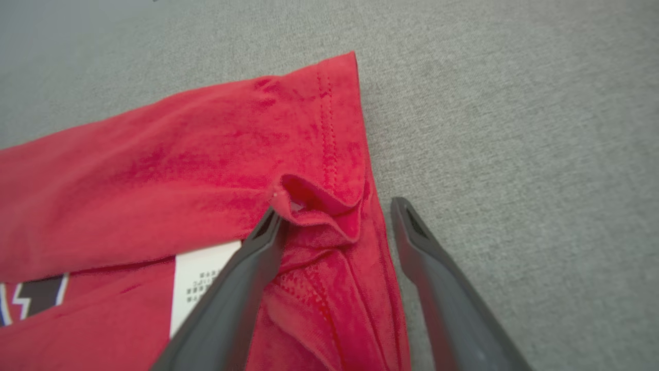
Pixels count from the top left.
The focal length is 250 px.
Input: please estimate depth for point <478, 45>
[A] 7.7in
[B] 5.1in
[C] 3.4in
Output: B
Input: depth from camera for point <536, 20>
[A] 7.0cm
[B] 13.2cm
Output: B
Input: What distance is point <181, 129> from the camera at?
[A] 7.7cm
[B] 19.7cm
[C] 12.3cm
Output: C
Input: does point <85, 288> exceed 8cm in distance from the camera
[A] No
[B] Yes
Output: B
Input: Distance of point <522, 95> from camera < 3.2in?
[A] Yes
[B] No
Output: B
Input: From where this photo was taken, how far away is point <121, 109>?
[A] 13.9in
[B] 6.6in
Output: B
